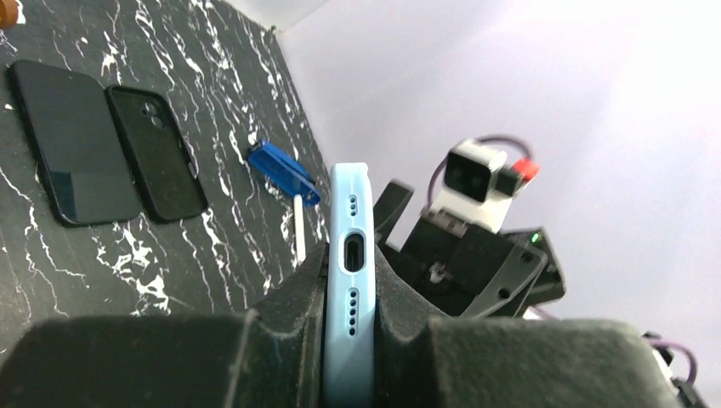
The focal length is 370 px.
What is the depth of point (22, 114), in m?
0.292
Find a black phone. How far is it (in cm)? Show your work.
Location: (83, 170)
Edges: (49, 65), (101, 223)
Span in pixels = √((101 - 49)² + (223 - 65)²) = 166 px
Actual span ≈ 14.8 cm
Depth = focal length × actual span / span in pixels = 370 × 14.8 / 166 = 33.0 cm
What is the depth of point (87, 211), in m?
0.306
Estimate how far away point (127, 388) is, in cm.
3.0
